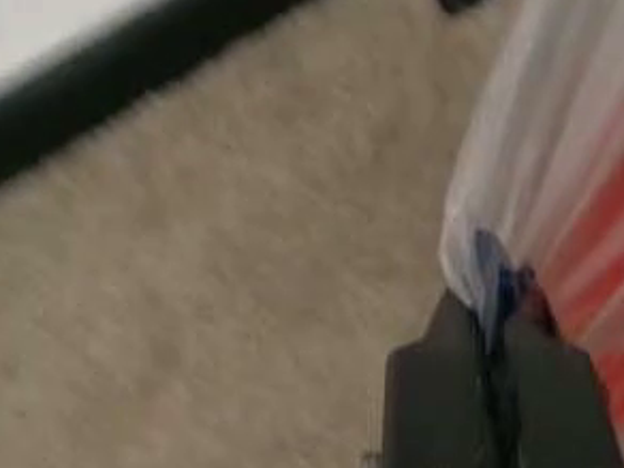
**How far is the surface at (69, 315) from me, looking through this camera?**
Looks like 0.41 m.

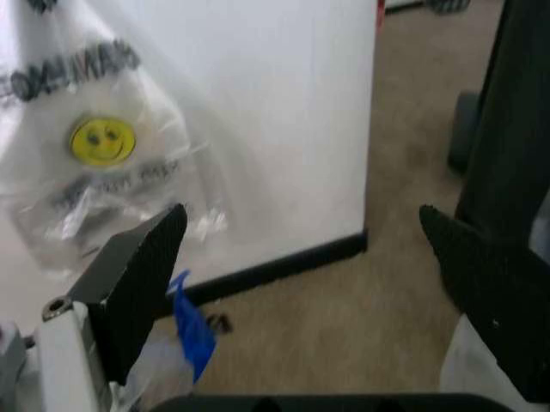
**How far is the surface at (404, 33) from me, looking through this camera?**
Looks like 2.05 m.

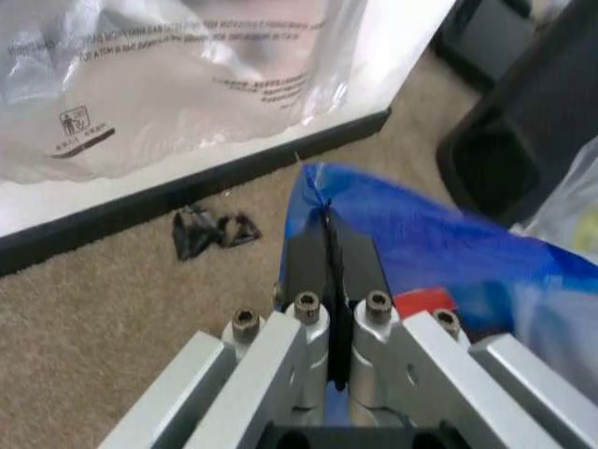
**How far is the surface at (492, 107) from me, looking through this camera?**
Looks like 0.63 m.

